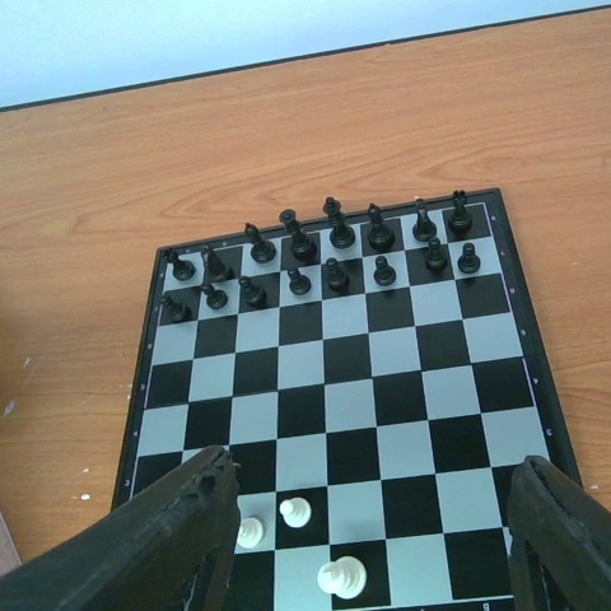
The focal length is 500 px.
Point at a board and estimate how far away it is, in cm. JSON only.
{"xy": [390, 406], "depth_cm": 30.9}
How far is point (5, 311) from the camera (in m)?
0.430
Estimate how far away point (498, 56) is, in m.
0.483
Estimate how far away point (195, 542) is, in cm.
7.6
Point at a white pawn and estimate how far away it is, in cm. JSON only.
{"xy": [341, 578], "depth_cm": 25.6}
